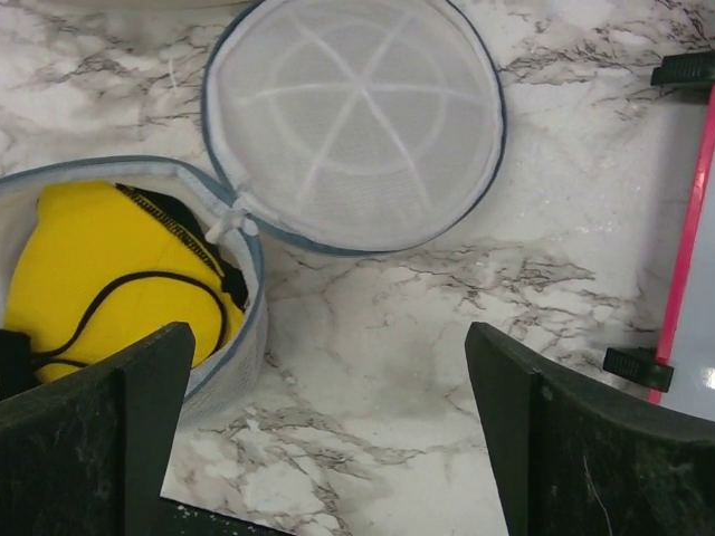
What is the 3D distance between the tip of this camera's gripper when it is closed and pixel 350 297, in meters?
0.157

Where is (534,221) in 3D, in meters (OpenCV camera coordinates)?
(0.100, -0.026, 0.276)

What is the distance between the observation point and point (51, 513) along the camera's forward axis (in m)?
0.077

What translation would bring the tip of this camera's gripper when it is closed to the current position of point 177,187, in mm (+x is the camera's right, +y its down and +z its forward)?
(-77, -58, 81)

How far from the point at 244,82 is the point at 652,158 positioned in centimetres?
21.9

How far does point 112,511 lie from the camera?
96mm

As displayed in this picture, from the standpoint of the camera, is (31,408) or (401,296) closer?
(31,408)

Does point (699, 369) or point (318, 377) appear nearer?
point (699, 369)

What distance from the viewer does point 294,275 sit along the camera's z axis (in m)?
0.312

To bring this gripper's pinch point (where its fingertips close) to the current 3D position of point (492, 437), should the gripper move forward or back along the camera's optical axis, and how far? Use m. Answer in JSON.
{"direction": "back", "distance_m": 0.024}

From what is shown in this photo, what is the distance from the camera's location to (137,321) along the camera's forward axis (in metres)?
0.257

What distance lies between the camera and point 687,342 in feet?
0.771

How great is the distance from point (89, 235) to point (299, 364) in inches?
5.79

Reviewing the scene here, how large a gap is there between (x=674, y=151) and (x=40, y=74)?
408 millimetres

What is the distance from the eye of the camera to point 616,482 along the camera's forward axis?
68mm

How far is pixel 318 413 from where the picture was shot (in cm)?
31.9

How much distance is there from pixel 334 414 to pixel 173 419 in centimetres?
19.8

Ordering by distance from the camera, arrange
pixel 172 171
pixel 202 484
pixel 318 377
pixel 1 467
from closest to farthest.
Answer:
pixel 1 467 < pixel 172 171 < pixel 318 377 < pixel 202 484

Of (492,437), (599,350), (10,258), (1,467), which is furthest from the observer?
(599,350)

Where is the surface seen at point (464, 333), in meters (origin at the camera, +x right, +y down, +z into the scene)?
(0.064, 0.039, 0.292)

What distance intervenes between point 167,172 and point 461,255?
167 millimetres

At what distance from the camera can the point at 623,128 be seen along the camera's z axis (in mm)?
261

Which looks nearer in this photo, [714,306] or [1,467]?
[1,467]

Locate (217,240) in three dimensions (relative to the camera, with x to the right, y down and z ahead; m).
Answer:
(-0.069, -0.013, 0.236)

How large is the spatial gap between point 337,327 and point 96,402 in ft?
0.729

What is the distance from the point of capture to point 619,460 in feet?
0.219

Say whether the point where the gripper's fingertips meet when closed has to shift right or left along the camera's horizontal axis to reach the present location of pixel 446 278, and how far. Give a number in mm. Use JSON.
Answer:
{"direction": "right", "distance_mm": 62}
